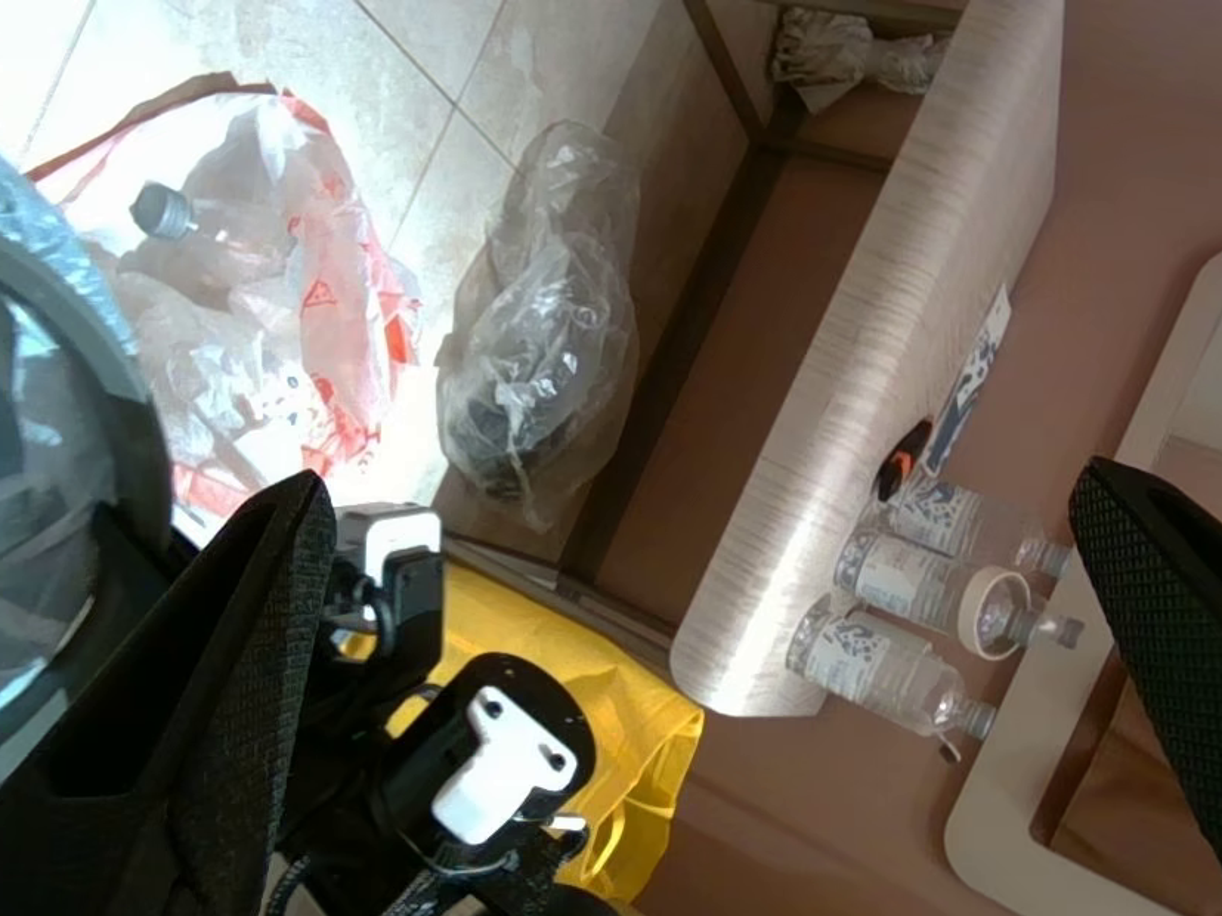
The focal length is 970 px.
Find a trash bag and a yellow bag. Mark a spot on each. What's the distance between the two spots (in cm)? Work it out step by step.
Trash bag: at (535, 386), depth ≈ 85.3 cm
Yellow bag: at (647, 721), depth ≈ 82.8 cm
Difference across the image ≈ 30.9 cm
Depth difference = 85.3 - 82.8 = 2.5 cm
Distance = sqrt(difference across the image^2 + depth difference^2) = sqrt(30.9^2 + 2.5^2) = 31.0 cm
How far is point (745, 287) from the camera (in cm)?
123.6
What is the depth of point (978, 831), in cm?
99.6
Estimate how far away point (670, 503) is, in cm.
122.9
